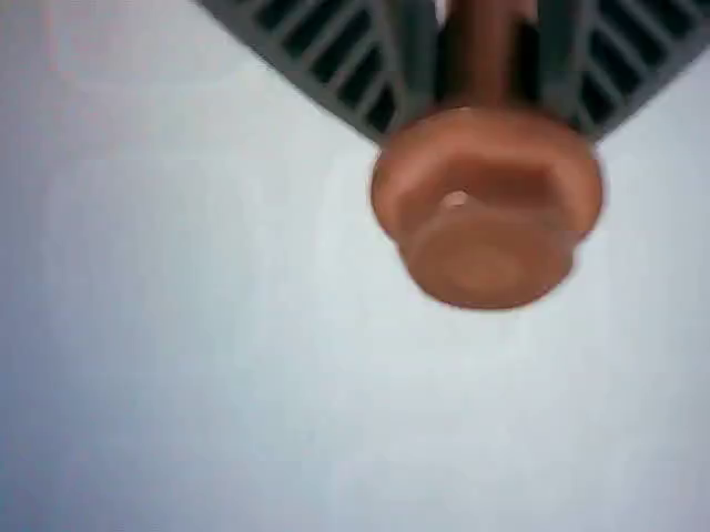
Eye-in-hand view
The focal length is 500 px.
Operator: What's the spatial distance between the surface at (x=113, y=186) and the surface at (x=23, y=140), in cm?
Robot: 5.0 centimeters
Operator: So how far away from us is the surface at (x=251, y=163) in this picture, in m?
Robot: 0.258 meters
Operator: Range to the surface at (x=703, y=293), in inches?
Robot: 10.3 inches
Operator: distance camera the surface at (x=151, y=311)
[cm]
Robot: 26.5 centimeters
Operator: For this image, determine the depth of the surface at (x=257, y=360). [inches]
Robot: 10.5 inches
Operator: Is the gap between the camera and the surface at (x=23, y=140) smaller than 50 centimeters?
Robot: yes
